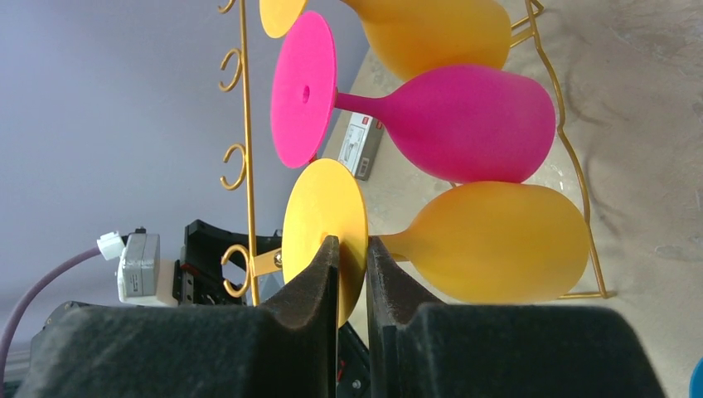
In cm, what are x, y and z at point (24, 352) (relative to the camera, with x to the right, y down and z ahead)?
(-60.7, 26.9, 64.8)

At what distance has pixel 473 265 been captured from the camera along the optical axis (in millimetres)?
191

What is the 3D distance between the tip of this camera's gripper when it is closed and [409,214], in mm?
418

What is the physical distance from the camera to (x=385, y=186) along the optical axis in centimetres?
60.1

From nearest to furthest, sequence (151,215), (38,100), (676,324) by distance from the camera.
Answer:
(676,324) → (38,100) → (151,215)

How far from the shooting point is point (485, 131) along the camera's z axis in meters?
0.214

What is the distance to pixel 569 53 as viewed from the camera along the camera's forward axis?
408 millimetres

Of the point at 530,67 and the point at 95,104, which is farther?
the point at 95,104

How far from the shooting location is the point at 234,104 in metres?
0.613

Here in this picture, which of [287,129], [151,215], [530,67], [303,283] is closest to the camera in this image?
[303,283]

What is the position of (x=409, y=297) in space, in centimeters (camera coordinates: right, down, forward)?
(1.2, 2.1, 8.4)

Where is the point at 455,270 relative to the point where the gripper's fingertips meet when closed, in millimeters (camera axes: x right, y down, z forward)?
(52, 19, 37)

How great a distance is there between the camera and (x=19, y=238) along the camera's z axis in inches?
21.47

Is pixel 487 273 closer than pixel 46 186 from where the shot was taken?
Yes

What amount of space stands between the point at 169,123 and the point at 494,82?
0.527 meters

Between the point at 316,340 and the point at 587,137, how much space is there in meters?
0.426

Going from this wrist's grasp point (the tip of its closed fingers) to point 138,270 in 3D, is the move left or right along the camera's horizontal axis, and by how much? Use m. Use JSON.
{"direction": "left", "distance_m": 0.184}

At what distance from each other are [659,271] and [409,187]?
12.52 inches

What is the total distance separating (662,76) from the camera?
344 mm

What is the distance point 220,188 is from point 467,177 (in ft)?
1.852

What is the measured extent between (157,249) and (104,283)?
46.4 cm

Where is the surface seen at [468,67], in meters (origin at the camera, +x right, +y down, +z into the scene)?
(0.069, -0.086, 0.224)

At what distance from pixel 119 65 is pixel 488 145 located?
525mm

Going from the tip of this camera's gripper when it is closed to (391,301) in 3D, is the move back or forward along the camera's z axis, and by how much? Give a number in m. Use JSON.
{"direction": "back", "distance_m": 0.069}

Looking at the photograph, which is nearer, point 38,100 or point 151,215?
point 38,100

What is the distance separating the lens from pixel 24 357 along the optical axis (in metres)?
0.646

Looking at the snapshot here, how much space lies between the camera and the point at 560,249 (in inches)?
8.44
